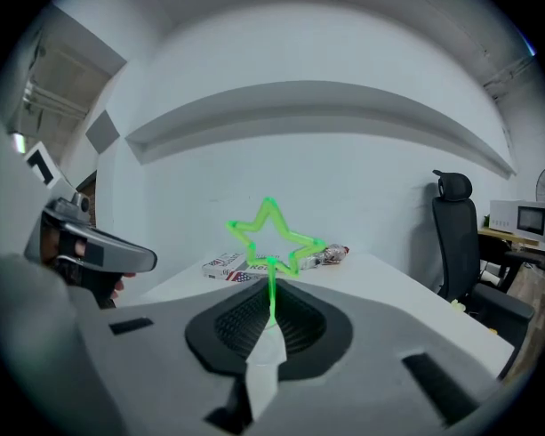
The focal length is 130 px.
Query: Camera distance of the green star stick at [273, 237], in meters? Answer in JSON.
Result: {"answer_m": 0.590}
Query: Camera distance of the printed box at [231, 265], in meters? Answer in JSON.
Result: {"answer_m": 0.461}
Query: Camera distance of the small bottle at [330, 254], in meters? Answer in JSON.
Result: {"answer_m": 0.474}
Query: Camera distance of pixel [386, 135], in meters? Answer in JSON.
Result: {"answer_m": 0.516}
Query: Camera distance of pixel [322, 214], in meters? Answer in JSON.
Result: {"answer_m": 0.568}
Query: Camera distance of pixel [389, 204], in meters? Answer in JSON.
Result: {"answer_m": 0.531}
